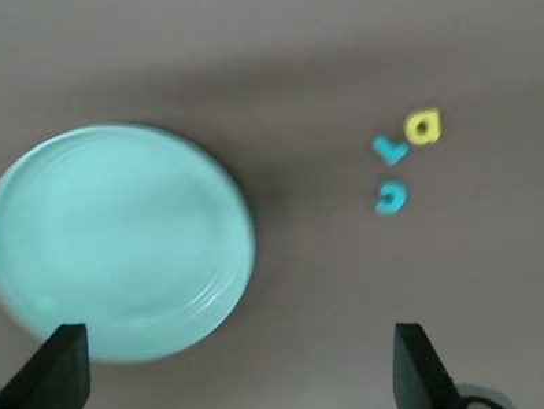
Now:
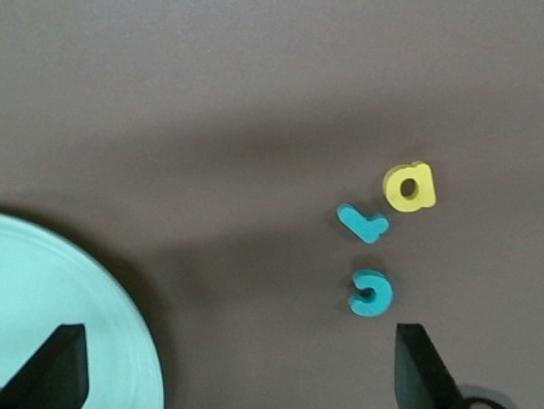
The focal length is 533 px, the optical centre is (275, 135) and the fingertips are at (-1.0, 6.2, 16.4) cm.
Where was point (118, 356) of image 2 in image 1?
[221, 231]
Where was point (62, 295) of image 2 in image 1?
[185, 189]
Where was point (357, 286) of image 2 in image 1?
[381, 193]
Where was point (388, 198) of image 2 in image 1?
[407, 134]
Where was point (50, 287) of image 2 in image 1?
[176, 183]
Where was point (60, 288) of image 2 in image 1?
[184, 184]
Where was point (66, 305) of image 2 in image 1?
[187, 195]
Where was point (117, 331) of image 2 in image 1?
[222, 214]
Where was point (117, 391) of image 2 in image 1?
[216, 255]
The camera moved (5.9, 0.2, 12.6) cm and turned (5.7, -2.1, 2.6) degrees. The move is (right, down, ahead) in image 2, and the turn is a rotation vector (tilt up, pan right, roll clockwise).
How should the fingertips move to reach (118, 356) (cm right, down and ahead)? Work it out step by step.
In image 1: (221, 231)
Lens distortion: small
Corrected for the turn = (221, 231) rotated by (-5.7, 2.1, -2.6) degrees = (245, 289)
Shift in x = 245 - 118 = 127 px
Pixels from centre = 245 - 275 = -30 px
Depth = (focal length * move right - pixels from centre * move ahead) / shift = (533 * 5.9 - (-30) * 12.6) / 127 = (3144.7 - (-378)) / 127 = 3522.7 / 127 = 27.7 cm
Right of the camera = (x - centre x) * depth / focal length = (118 - 275) * 27.7 / 533 = -8.2 cm
Down from the camera = (y - centre y) * depth / focal length = (356 - 135) * 27.7 / 533 = 11.5 cm
Offset = (right, down, depth) - fingertips = (-8.2, 11.5, 27.7) - (-1.0, 6.2, 16.4) = (-7.2, 5.3, 11.3) cm
Between the fingers? no
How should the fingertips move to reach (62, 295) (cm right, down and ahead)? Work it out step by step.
In image 1: (185, 189)
Lens distortion: small
Corrected for the turn = (185, 189) rotated by (-5.7, 2.1, -2.6) degrees = (208, 246)
Shift in x = 208 - 62 = 146 px
Pixels from centre = 208 - 275 = -67 px
Depth = (focal length * move right - pixels from centre * move ahead) / shift = (533 * 5.9 - (-67) * 12.6) / 146 = (3144.7 - (-844.2)) / 146 = 3988.9 / 146 = 27.3 cm
Right of the camera = (x - centre x) * depth / focal length = (62 - 275) * 27.3 / 533 = -10.9 cm
Down from the camera = (y - centre y) * depth / focal length = (295 - 135) * 27.3 / 533 = 8.2 cm
Offset = (right, down, depth) - fingertips = (-10.9, 8.2, 27.3) - (-1.0, 6.2, 16.4) = (-9.9, 2.0, 10.9) cm
Between the fingers? no
